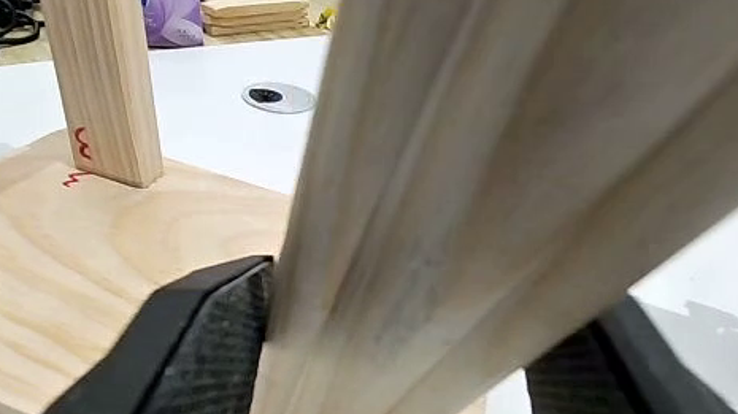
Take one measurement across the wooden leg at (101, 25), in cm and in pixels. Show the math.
Actual size ≈ 4.0 cm
Edges: (48, 32), (142, 20)
Apparent size = √((142 - 48)² + (32 - 20)²) = 95 px
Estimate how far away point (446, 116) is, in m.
0.06
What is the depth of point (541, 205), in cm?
5.8
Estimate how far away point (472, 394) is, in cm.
8.3
